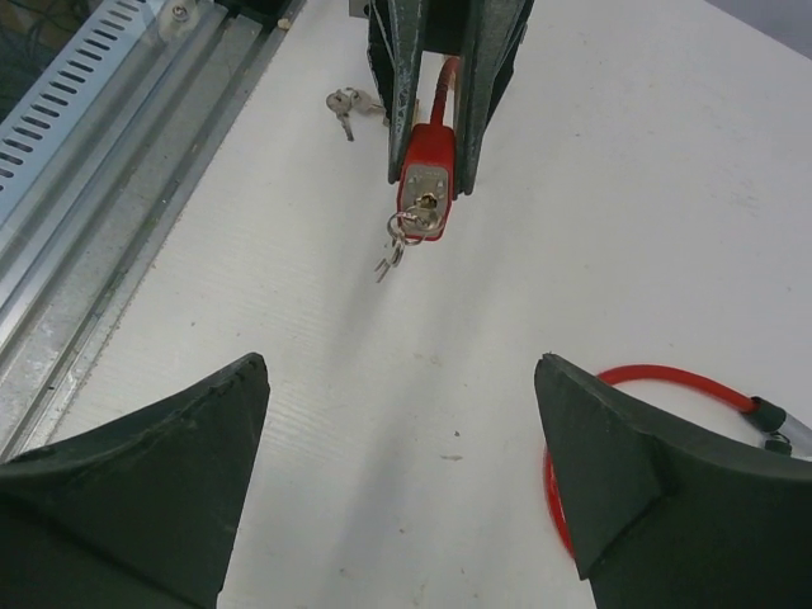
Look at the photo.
Q: left or right of the jaws: the silver key seen at x=339, y=102
A: left
Q: How far forward is the silver key seen at x=339, y=102, measured from the fingertips along where the gripper points? No need to be exact. Write numbers in words.
A: three hundred millimetres
